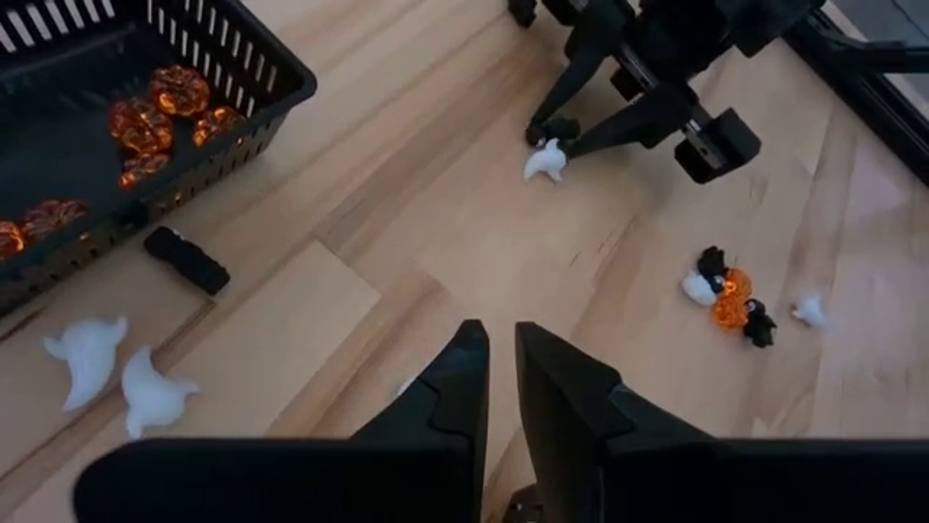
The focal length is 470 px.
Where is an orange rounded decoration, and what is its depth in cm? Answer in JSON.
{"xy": [179, 87], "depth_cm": 21.0}
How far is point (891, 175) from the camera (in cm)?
51.2
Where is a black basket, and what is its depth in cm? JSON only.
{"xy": [84, 48], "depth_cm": 20.6}
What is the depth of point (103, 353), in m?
0.168
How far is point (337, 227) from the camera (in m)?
0.229
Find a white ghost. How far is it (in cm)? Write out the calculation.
Position in the image: (84, 347)
Edge pixels: (82, 322), (102, 389)
Apparent span = √((102 − 82)² + (389 − 322)²) = 70 px
True span ≈ 2.5 cm
Depth = focal length × true span / apparent span = 470 × 2.5 / 70 = 16.8 cm
